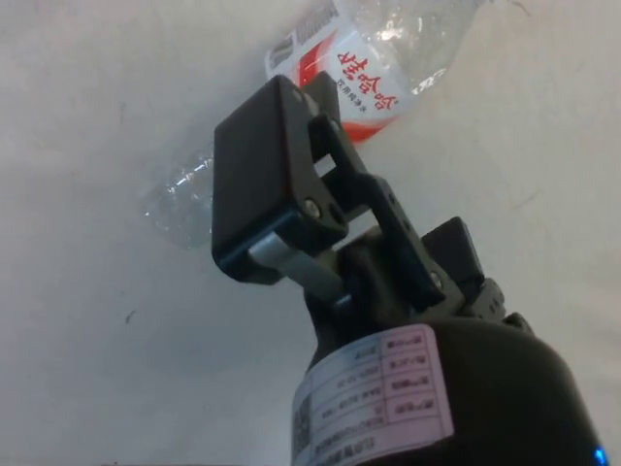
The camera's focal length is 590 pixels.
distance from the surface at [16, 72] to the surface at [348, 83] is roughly 7.4 inches
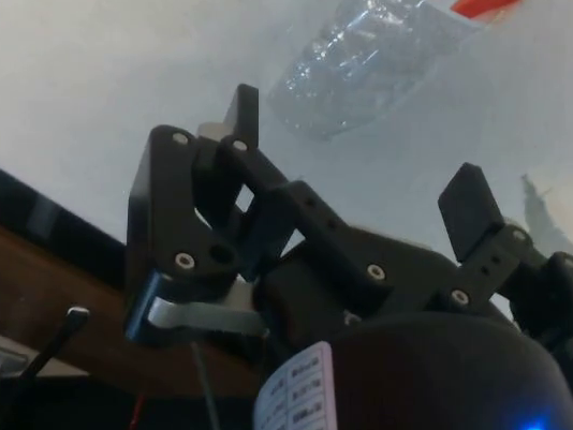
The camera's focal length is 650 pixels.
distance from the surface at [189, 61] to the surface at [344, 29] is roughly 5.6 inches
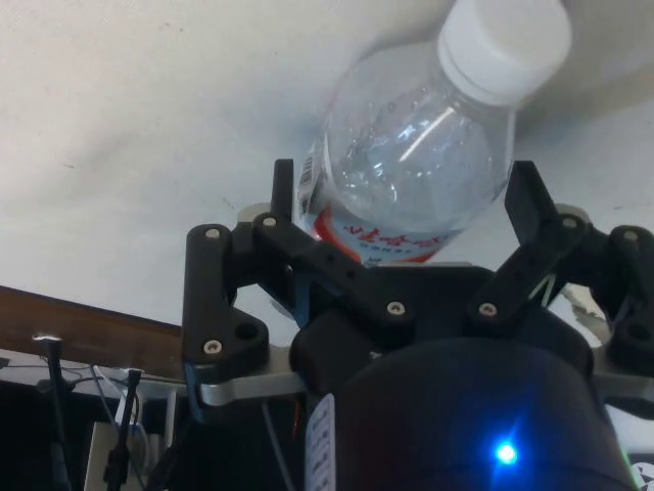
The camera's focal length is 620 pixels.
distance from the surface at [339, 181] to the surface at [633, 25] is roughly 4.2 inches
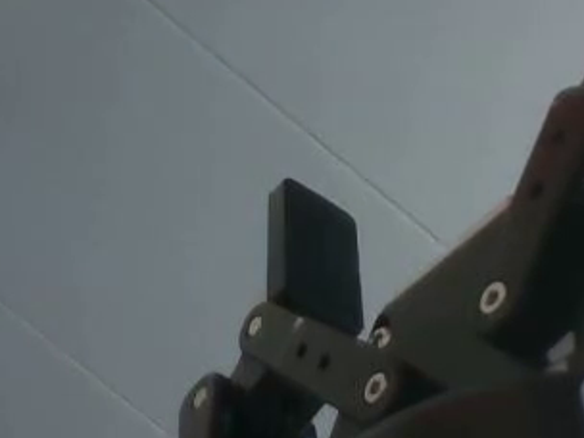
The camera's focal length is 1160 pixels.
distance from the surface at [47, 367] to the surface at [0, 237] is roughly 6.8 inches
